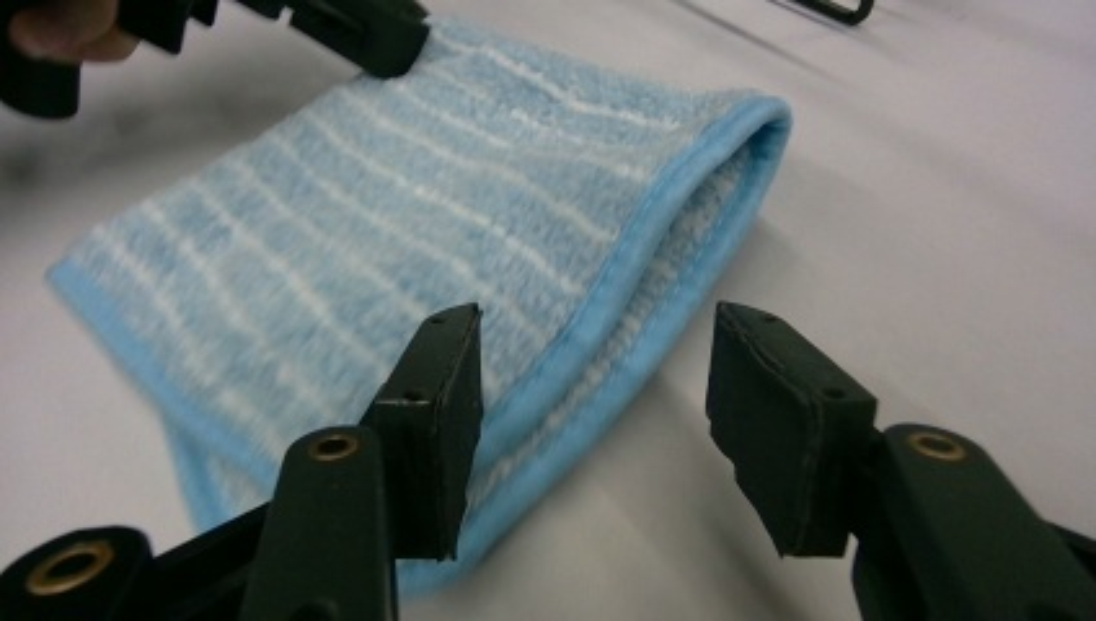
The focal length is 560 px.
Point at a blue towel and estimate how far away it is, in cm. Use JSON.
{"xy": [533, 187], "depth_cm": 15.4}
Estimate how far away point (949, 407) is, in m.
0.123
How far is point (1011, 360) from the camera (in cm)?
12.6
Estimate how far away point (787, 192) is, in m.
0.161
